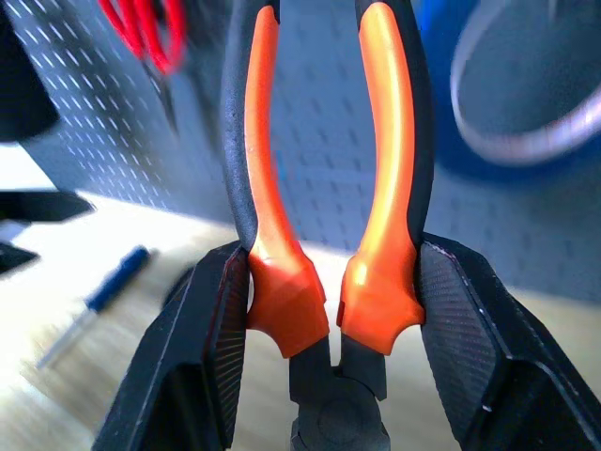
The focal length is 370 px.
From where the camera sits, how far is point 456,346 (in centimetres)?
7.1

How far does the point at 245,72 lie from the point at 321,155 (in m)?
0.222

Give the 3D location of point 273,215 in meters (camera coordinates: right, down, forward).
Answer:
(-0.005, -0.002, 0.088)

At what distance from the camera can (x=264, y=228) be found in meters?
0.087

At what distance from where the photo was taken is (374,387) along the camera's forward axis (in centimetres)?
8.5

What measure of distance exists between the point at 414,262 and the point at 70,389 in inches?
15.17

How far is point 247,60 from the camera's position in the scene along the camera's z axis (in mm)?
91

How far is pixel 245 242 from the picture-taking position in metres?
0.088

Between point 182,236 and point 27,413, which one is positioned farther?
point 182,236

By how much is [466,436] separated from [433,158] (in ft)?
0.194

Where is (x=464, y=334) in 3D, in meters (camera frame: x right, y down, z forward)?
(0.032, 0.021, 0.068)

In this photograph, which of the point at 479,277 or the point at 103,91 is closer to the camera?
the point at 479,277

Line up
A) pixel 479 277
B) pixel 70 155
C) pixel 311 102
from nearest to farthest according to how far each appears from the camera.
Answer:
pixel 479 277 → pixel 311 102 → pixel 70 155

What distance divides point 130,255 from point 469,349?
1.401ft

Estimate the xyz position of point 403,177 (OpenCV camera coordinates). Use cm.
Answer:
(2.5, -1.1, 8.5)

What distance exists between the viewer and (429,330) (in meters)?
0.085

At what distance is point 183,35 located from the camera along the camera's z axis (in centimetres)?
25.4

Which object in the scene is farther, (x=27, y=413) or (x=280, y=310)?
(x=27, y=413)

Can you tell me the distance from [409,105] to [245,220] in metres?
0.048

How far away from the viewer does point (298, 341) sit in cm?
8.6

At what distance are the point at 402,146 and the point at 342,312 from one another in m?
0.042

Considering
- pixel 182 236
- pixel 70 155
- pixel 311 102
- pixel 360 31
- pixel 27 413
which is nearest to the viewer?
pixel 360 31

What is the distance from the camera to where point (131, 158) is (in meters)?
0.467
